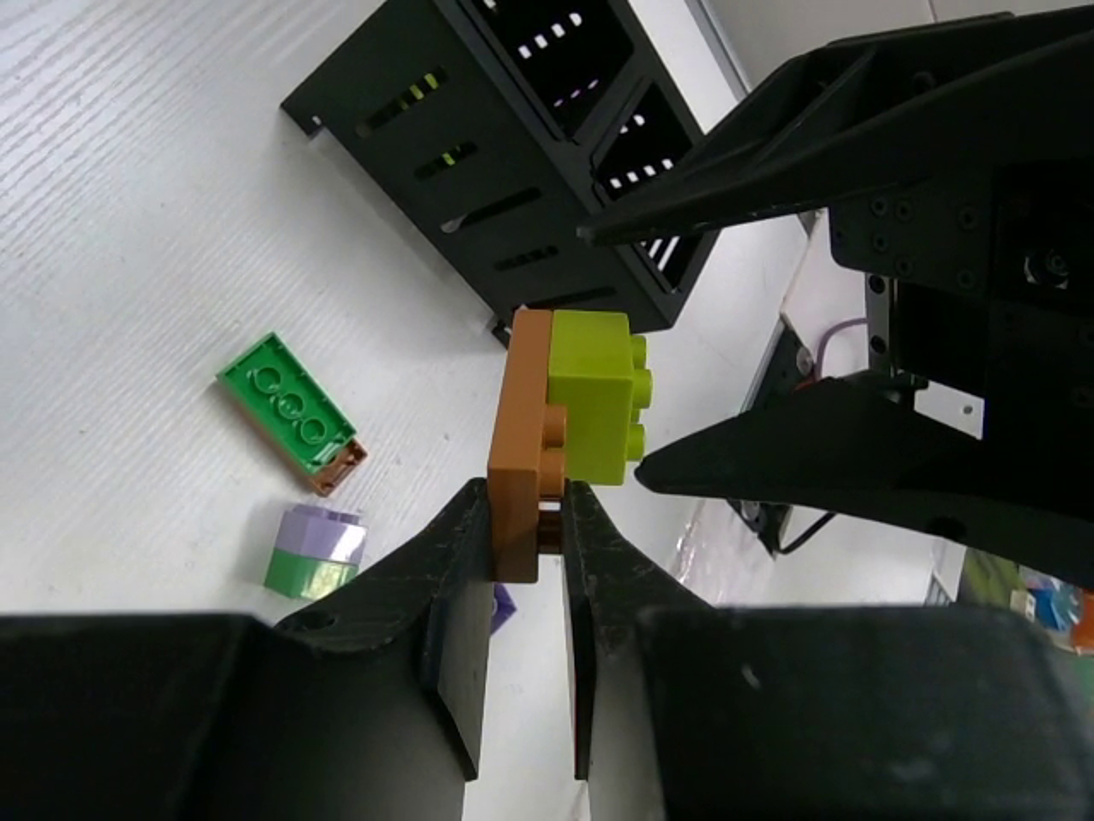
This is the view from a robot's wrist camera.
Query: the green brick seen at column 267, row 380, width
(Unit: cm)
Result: Just about 3.4 cm.
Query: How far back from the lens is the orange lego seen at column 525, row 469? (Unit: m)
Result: Depth: 0.123 m.
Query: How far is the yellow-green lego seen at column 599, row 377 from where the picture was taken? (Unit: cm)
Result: The depth is 14.6 cm.
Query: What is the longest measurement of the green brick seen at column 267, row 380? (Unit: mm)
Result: Roughly 64 mm at its longest.
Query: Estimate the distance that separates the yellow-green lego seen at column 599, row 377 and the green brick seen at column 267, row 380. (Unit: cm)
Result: Roughly 21.9 cm.
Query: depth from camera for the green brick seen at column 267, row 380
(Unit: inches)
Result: 12.3 in from the camera.
